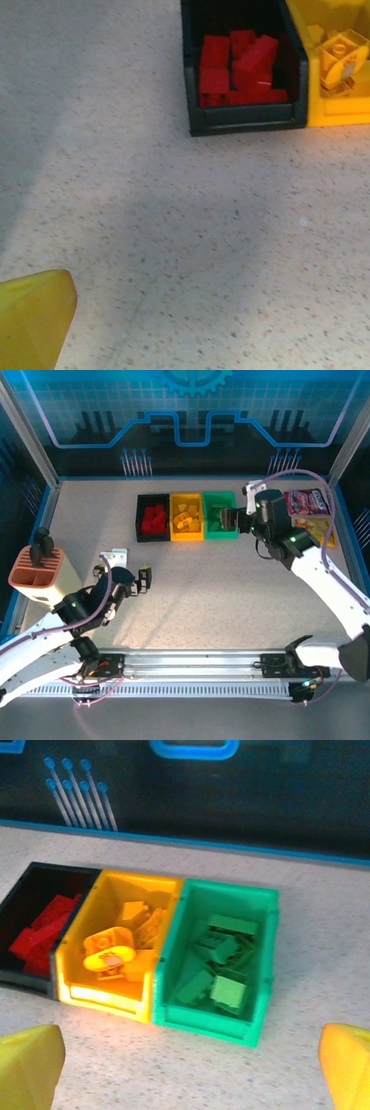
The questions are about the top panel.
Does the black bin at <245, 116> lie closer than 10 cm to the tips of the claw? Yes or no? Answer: no
